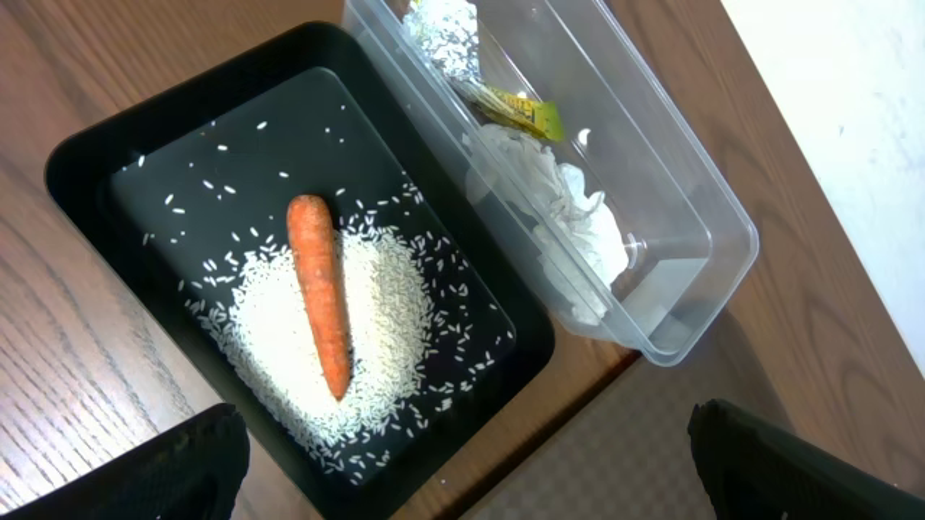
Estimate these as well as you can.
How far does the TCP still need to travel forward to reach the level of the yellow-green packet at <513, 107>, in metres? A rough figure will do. 0.28
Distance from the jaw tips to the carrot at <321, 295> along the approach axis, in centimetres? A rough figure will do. 18
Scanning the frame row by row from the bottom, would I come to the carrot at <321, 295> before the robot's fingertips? no
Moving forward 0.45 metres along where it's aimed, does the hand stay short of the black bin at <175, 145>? no
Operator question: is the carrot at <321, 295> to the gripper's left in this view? yes
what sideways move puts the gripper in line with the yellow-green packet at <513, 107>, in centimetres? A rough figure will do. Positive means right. +4
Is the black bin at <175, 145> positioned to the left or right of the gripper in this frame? left
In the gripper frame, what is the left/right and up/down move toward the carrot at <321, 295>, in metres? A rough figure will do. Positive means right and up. (-0.09, -0.08)
